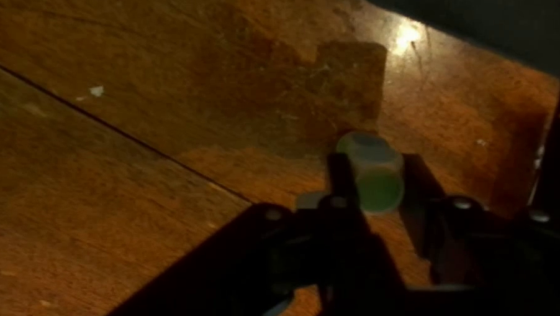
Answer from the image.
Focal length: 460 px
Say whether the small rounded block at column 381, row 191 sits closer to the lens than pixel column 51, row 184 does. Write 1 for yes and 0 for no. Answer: 1
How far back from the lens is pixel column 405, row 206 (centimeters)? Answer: 16 cm
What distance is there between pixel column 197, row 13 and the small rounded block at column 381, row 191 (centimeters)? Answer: 9 cm
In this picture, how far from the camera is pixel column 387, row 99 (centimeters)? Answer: 19 cm
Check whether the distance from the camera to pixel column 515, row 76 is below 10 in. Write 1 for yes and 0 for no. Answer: 1
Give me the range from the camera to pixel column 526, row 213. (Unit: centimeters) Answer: 12 cm
